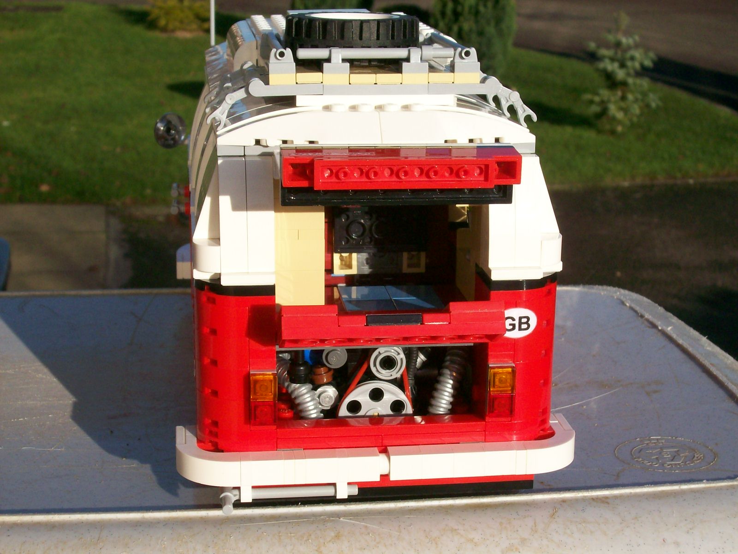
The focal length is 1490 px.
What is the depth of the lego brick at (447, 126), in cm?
45.2
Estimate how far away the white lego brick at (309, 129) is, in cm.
44.7
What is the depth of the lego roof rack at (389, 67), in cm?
48.2
